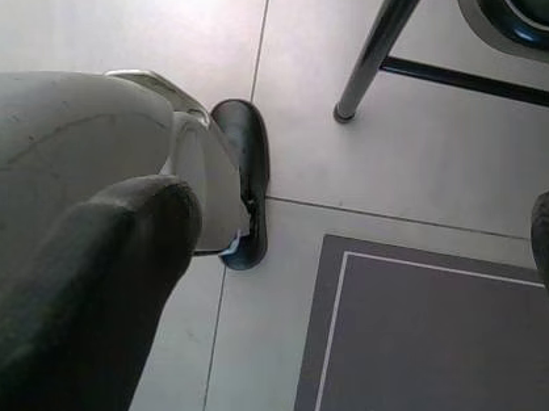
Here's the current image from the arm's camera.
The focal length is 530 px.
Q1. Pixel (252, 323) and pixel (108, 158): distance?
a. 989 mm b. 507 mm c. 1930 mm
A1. b. 507 mm

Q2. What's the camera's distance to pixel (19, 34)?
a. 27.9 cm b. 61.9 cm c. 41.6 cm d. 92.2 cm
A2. b. 61.9 cm

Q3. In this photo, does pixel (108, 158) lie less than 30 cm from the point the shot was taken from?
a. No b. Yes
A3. b. Yes

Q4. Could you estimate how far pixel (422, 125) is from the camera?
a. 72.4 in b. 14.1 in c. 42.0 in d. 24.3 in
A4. d. 24.3 in

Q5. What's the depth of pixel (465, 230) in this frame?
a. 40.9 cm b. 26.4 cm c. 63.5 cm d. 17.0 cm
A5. c. 63.5 cm

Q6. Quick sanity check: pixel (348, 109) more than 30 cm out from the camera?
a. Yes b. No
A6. a. Yes

